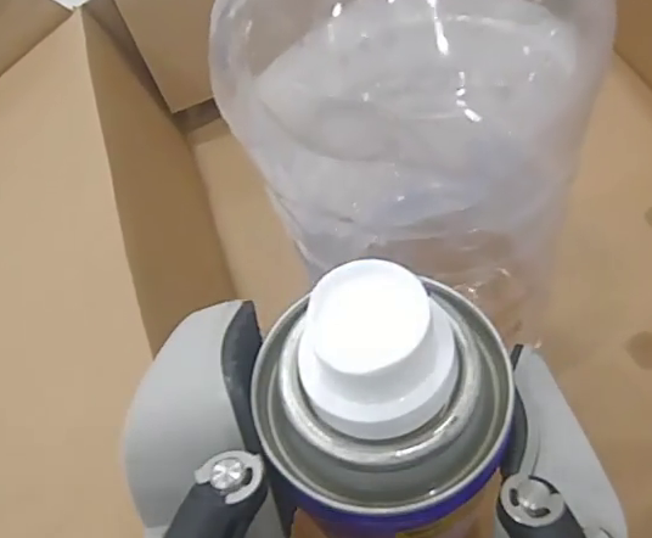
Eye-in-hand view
- Say the depth of the spray can located at (375, 418). Answer in inches. Round it.
- 4 inches
- Give the depth of the surface at (190, 60) relative to the camera. Answer in inches. Round it.
- 11 inches
- Less than 4 inches between the lens and the surface at (113, 107)?
- no
- Depth check: is the surface at (580, 404) in front of the surface at (179, 7) from the camera's point of view?
- yes
